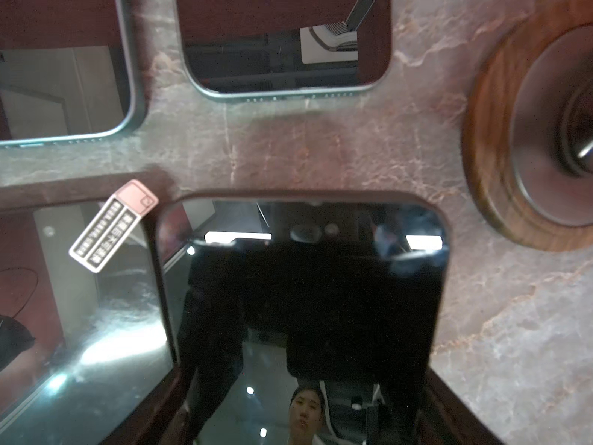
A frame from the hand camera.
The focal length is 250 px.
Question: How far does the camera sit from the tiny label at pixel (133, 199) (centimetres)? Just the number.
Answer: 7.9

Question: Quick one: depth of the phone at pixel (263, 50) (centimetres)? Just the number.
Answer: 8.3

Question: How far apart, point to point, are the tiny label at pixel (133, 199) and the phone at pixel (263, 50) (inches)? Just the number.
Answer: 2.4

